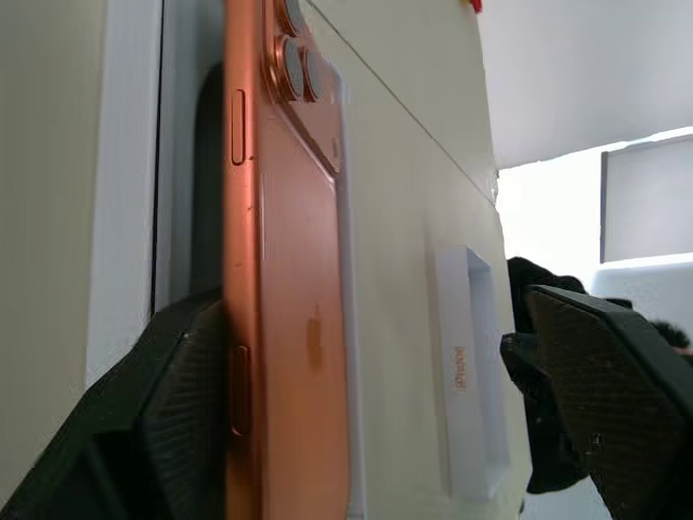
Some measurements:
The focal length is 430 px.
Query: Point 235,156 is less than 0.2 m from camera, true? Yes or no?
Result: Yes
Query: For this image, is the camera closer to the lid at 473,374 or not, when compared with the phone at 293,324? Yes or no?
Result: No
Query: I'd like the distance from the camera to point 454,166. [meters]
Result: 0.448 m
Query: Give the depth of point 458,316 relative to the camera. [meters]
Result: 0.338 m
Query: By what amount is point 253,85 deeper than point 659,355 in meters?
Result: 0.028 m
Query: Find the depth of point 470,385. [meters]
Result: 0.325 m
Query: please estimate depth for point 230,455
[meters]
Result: 0.077 m
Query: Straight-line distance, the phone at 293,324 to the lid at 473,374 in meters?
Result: 0.264 m
